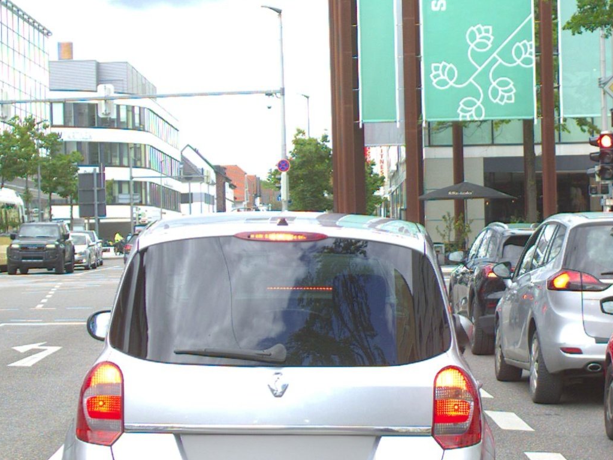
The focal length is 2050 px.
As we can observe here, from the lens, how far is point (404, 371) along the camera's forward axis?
24.6 ft

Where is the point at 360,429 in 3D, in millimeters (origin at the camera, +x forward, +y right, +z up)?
(7476, 196, -720)

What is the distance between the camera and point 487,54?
65610 millimetres

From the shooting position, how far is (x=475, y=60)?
215ft

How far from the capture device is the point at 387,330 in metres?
7.60

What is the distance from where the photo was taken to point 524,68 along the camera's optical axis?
6562 centimetres

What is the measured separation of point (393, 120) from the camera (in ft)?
215

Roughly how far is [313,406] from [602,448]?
279 inches

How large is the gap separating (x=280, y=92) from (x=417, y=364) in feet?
193

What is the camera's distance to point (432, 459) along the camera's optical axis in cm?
752

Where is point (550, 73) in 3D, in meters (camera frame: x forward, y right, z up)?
(65.65, 7.82, 4.96)

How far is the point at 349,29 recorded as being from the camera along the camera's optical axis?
7957 cm

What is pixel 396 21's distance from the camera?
6567 cm

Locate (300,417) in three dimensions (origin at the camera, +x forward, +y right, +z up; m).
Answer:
(7.61, -0.02, -0.69)
